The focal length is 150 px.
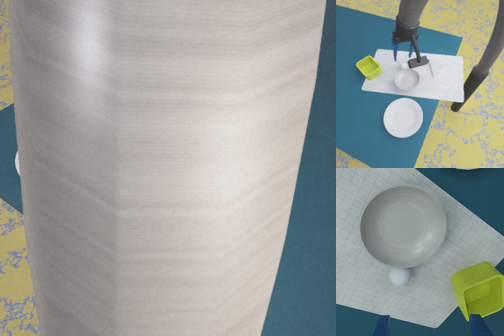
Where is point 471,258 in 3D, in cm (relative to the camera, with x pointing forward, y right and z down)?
(34.3, 11.5, 1.4)

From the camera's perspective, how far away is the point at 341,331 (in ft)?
1.206

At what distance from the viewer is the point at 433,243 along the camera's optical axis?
0.278 m

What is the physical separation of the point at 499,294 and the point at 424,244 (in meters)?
0.223

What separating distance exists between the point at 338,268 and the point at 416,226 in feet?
0.545

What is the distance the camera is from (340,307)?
13.01 inches

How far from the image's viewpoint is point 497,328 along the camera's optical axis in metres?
0.520

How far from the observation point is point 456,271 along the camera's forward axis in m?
0.352

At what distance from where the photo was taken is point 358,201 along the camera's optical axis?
0.773 feet

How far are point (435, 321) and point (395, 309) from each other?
13.1 cm

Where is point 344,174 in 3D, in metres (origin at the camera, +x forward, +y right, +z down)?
(0.214, -0.108, -0.111)

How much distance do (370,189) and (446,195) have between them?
0.413ft

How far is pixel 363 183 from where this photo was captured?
0.225 m

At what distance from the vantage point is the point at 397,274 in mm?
274

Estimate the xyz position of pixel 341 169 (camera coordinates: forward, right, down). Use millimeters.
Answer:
(211, -110, -116)

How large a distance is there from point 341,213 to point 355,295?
0.178 meters

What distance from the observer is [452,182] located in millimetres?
254
